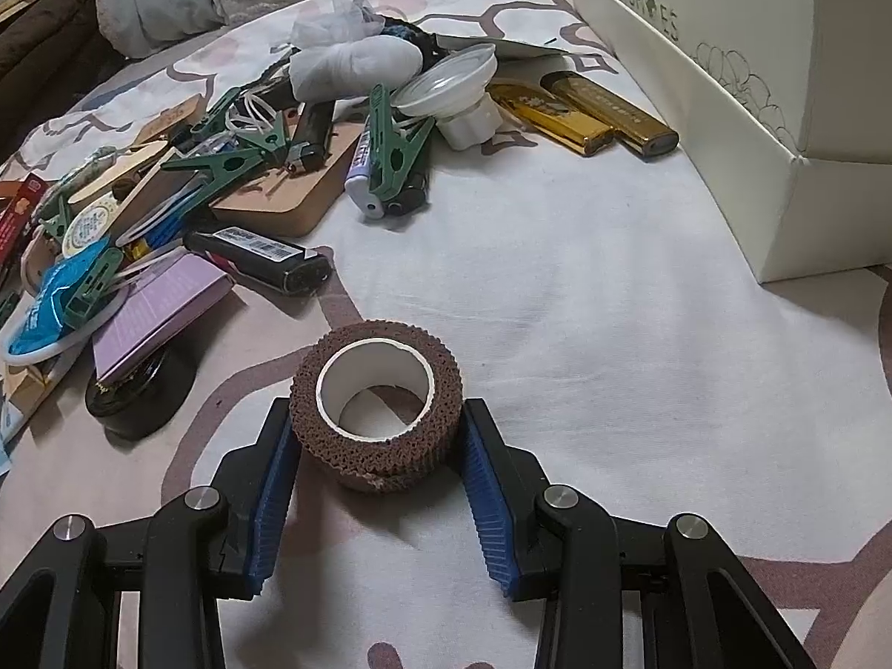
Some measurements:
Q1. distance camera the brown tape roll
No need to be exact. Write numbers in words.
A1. twelve centimetres

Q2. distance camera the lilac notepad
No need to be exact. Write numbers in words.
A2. seventeen centimetres

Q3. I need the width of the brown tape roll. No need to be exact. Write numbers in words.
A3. four centimetres

